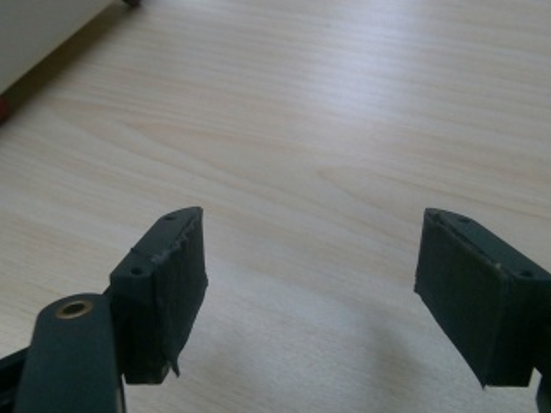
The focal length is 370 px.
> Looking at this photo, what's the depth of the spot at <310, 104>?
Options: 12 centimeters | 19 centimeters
19 centimeters
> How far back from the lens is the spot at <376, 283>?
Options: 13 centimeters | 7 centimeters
13 centimeters
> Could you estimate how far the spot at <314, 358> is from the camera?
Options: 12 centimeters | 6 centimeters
12 centimeters
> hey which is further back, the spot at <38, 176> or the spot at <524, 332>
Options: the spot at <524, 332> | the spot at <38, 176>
the spot at <38, 176>
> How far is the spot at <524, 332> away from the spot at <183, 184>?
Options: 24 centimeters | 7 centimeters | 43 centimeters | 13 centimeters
13 centimeters
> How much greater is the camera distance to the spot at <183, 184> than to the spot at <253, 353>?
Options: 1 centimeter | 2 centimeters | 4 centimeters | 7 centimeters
4 centimeters
